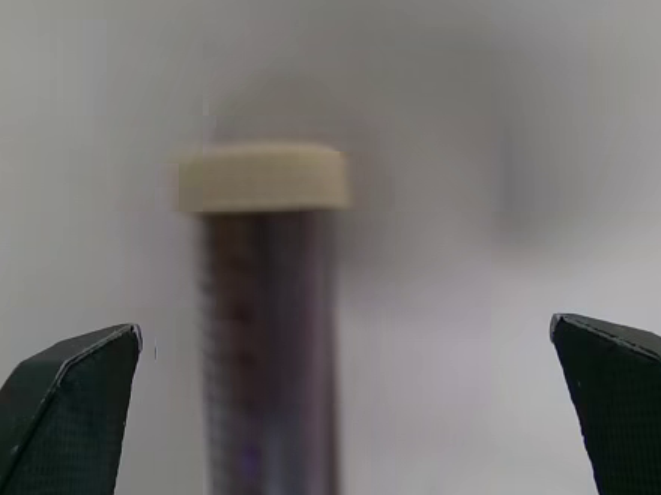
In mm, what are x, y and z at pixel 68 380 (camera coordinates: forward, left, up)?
(70, 32, -16)

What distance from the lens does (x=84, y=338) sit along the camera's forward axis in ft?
0.28

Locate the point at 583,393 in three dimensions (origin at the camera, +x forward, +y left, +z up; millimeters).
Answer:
(92, -39, -23)

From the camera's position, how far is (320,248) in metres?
0.12

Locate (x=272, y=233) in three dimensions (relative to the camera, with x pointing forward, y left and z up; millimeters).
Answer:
(113, 11, 3)

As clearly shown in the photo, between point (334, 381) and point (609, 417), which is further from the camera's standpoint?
point (334, 381)

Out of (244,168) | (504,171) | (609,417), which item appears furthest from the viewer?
(504,171)

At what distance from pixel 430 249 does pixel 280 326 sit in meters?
0.04

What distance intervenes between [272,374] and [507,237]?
5.7 centimetres

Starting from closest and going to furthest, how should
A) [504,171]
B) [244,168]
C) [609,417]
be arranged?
1. [609,417]
2. [244,168]
3. [504,171]

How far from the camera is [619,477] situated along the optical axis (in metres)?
0.08

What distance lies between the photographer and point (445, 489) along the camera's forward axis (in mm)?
123

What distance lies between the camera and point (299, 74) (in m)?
0.13

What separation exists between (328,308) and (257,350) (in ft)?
0.06

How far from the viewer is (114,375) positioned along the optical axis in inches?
3.39

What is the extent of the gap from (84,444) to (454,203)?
87 millimetres

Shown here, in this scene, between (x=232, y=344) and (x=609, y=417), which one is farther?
(x=232, y=344)

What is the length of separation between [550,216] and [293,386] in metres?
0.07

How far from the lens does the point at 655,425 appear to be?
0.07 m

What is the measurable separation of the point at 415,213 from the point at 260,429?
0.06m

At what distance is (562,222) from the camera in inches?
5.06

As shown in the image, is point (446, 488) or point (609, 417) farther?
point (446, 488)

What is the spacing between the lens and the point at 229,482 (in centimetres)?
11.8
